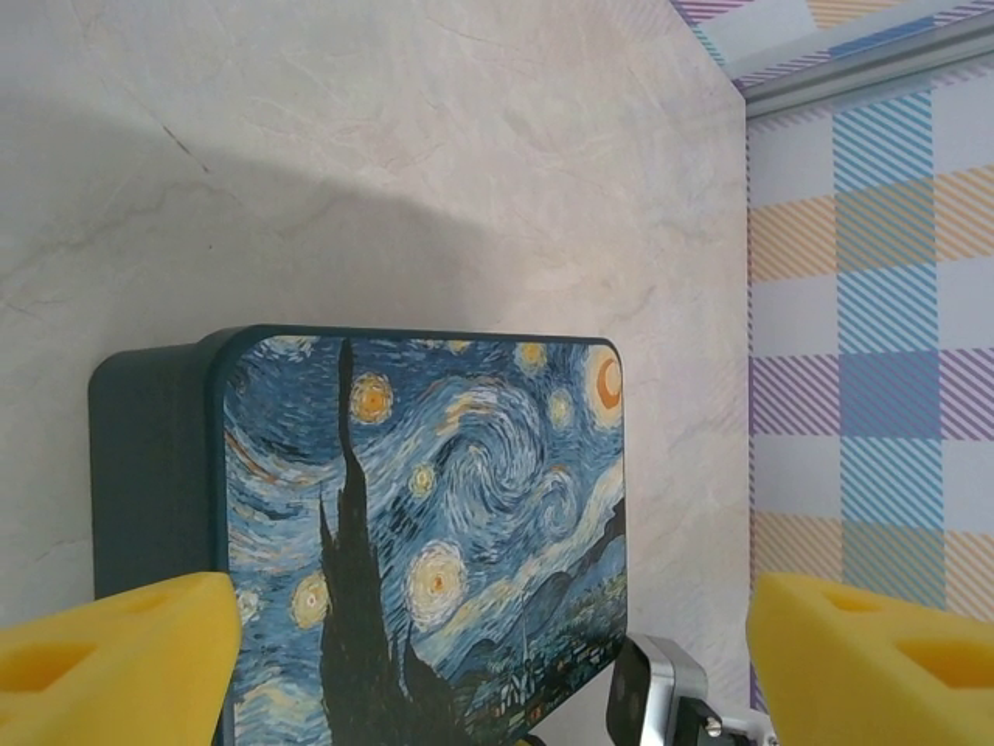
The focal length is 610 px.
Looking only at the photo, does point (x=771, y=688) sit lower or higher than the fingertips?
Point (x=771, y=688) is lower in the photo.
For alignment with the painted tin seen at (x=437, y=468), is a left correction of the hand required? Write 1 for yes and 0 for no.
1
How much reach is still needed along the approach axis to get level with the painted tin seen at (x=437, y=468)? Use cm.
6.9 cm more.
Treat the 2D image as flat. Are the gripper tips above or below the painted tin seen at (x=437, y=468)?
The gripper tips appear below the painted tin seen at (x=437, y=468) in the 2D image.
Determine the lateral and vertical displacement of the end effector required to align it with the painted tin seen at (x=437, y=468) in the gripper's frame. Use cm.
It's 1.4 cm left and 2.2 cm down in the gripper's frame.
